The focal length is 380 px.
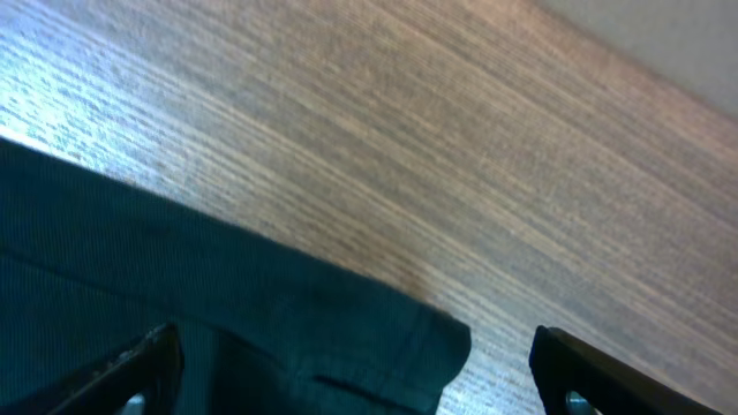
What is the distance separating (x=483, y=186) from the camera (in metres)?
0.14

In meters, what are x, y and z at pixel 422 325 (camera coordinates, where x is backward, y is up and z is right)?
(-0.130, -0.042, 0.020)

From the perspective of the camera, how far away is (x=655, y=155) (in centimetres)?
16.0

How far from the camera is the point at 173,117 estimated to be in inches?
4.93

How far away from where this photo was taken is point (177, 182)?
0.12 meters

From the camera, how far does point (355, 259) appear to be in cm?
13.0

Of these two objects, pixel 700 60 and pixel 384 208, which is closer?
pixel 384 208

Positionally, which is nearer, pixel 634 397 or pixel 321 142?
pixel 634 397

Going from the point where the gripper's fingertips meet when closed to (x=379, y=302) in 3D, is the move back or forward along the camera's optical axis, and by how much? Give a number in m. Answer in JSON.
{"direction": "forward", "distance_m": 0.034}

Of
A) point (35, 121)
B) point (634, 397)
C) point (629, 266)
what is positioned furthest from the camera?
point (629, 266)

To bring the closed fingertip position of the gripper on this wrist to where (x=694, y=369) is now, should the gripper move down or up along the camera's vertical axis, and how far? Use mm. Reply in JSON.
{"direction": "down", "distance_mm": 31}

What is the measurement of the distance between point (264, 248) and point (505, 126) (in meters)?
0.10

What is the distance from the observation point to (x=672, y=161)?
16.1 cm

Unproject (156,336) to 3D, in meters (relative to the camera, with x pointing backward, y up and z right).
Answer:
(-0.083, -0.029, -0.047)

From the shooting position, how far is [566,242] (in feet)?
0.48

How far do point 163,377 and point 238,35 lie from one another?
112mm

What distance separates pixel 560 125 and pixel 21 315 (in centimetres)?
19.7

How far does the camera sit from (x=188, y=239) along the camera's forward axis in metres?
0.12

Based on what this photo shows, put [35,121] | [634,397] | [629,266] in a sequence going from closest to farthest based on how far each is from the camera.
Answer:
[634,397] → [35,121] → [629,266]

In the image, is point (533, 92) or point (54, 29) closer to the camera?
point (54, 29)

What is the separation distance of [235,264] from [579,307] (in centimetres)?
12.8

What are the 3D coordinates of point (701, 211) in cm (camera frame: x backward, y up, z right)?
(-16.0, -0.2, 14.5)

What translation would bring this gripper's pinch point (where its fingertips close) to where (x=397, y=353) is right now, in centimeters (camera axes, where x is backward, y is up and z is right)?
(-3.2, -1.5, 1.1)

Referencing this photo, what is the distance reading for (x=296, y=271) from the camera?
0.12 metres

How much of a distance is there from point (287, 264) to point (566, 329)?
0.11m

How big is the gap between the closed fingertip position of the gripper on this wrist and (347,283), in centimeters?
3.5

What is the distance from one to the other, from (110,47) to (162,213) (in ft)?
0.20
